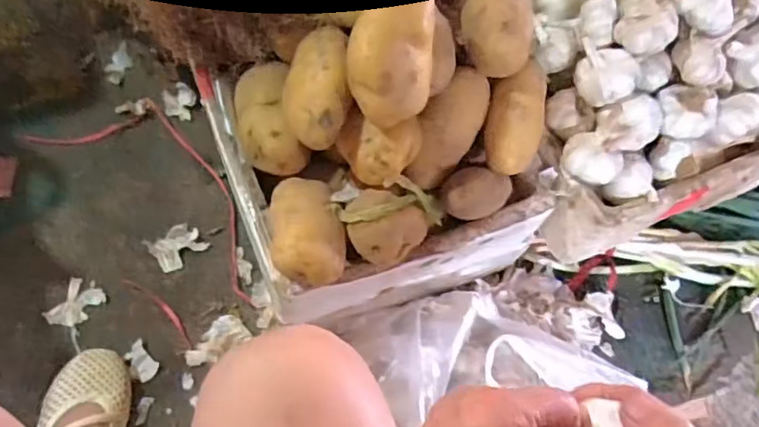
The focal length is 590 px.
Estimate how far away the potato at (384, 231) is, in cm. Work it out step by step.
Opposite edges: (345, 227), (429, 227)
True size ≈ 7.8 cm
Size in the image = 429 − 345 = 84 px
Distance from the camera = focal length × true size / size in the image = 590 × 7.8 / 84 = 54.8 cm
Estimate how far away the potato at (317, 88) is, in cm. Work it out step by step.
Opposite edges: (312, 31), (321, 151)
True size ≈ 10.7 cm
Size in the image = √((321 − 312)² + (151 − 31)²) = 120 px
Distance from the camera = focal length × true size / size in the image = 590 × 10.7 / 120 = 52.6 cm
